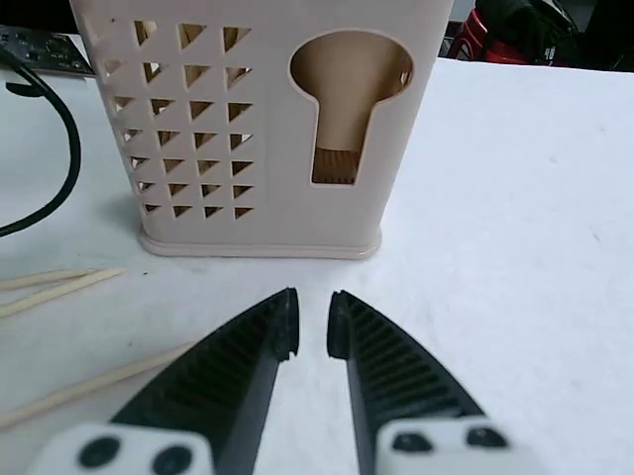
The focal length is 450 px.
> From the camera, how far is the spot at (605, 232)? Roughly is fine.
Measured from the camera, the spot at (605, 232) is 30 centimetres away.
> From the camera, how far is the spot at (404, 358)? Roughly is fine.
Measured from the camera, the spot at (404, 358) is 10 centimetres away.
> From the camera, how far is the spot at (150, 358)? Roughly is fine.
Measured from the camera, the spot at (150, 358) is 21 centimetres away.
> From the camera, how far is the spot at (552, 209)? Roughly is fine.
Measured from the camera, the spot at (552, 209) is 31 centimetres away.
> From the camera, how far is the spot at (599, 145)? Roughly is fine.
Measured from the camera, the spot at (599, 145) is 37 centimetres away.
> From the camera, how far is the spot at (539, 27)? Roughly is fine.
Measured from the camera, the spot at (539, 27) is 112 centimetres away.
